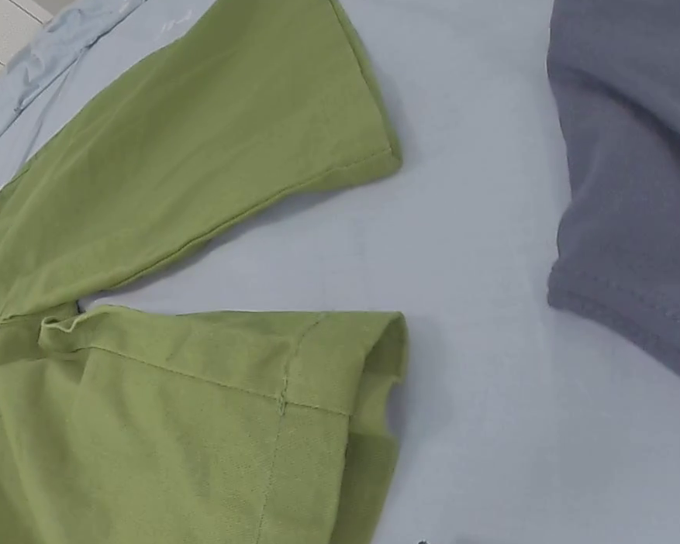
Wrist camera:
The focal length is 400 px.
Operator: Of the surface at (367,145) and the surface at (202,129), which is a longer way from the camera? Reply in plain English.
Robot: The surface at (202,129) is deeper.
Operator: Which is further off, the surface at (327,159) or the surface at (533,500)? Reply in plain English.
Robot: The surface at (327,159) is deeper.
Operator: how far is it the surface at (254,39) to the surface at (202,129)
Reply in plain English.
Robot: They're about 82 mm apart.
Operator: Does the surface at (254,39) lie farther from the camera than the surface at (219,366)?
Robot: Yes.
